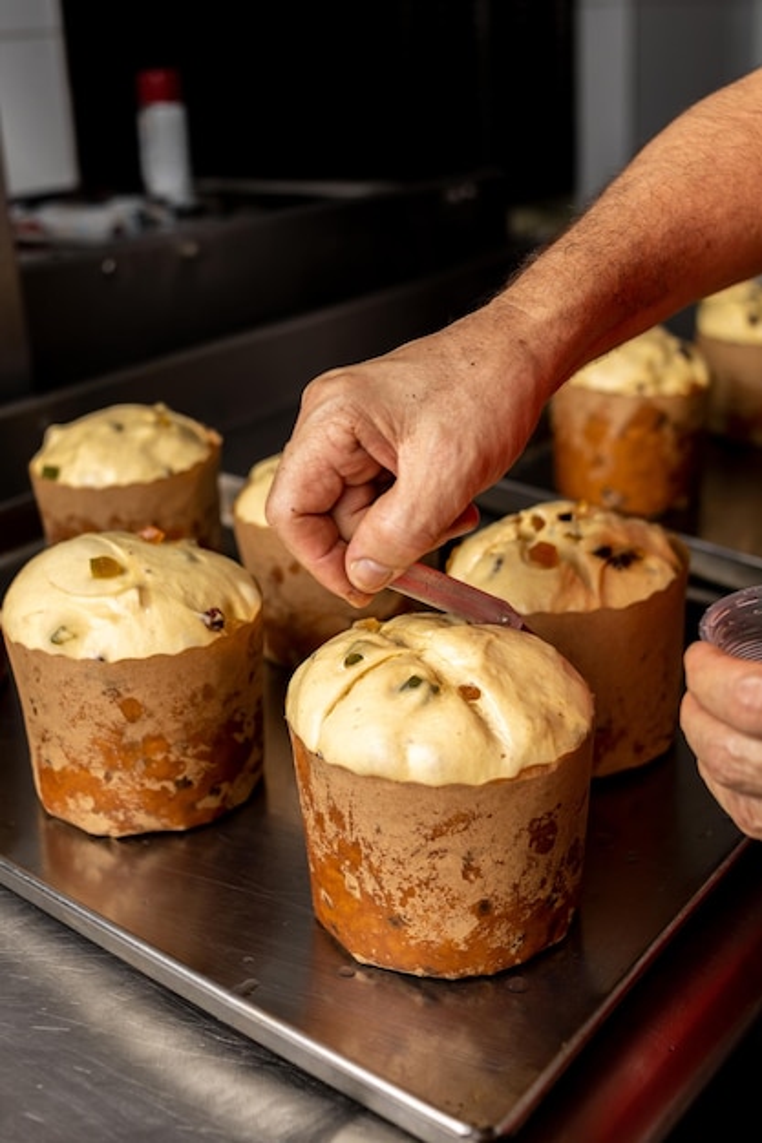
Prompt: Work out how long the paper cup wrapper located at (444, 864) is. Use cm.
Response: Maybe 12.1 cm.

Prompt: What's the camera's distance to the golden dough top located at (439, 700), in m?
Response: The depth is 0.894 m.

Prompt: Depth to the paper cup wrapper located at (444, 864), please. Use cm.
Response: Its depth is about 89.1 cm.

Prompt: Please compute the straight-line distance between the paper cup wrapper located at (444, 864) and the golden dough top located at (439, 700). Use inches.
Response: It's about 2.9 in.

